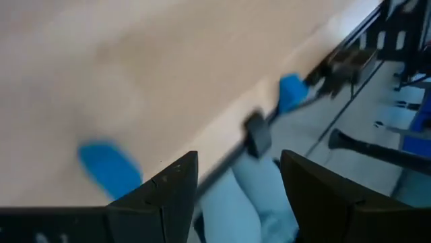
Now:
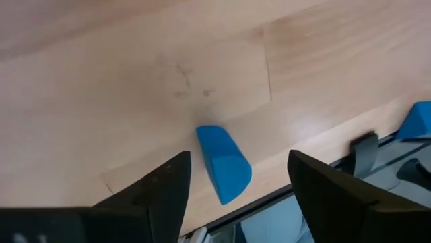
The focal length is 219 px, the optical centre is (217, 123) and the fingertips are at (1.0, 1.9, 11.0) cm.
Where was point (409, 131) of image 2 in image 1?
[286, 101]
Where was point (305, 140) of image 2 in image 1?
[200, 132]
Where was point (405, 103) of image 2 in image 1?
[274, 80]
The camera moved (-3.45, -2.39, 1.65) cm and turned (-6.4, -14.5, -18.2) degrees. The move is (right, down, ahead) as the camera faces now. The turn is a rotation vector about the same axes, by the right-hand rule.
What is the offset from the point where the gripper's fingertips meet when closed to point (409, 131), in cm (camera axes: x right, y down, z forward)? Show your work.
Same point in image 1: (286, 101)
Lens distortion: too large to triangulate
Depth by eye ≈ 20.1 cm
Right of the camera ≈ 17.9 cm
Down from the camera ≈ 0.8 cm
From the fingertips = (right, down, depth) - fingertips = (17.9, 0.8, 20.1) - (1.0, 1.9, 11.0) = (16.9, -1.1, 9.1) cm
Between the fingers? no
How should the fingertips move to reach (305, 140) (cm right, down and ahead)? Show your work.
Same point in image 1: (200, 132)
Lens distortion: small
Corrected for the turn = (200, 132) rotated by (6.4, 14.5, 18.2) degrees = (257, 111)
Parallax in x = 257 - 305 = -48 px
Pixels from centre = 257 - 217 = 40 px
Depth = (focal length × move right - pixels from centre × move ahead) / parallax = (219 × (-3.45) - 40 × 1.65) / (-48) = (-755.55 - 66) / (-48) = -821.55 / (-48) = 17.1 cm
Right of the camera = (x - centre x) × depth / focal length = (305 - 217) × 17.1 / 219 = 6.9 cm
Down from the camera = (y - centre y) × depth / focal length = (140 - 123) × 17.1 / 219 = 1.3 cm
From the fingertips = (right, down, depth) - fingertips = (6.9, 1.3, 17.1) - (1.0, 1.9, 11.0) = (5.9, -0.6, 6.1) cm
Between the fingers? no
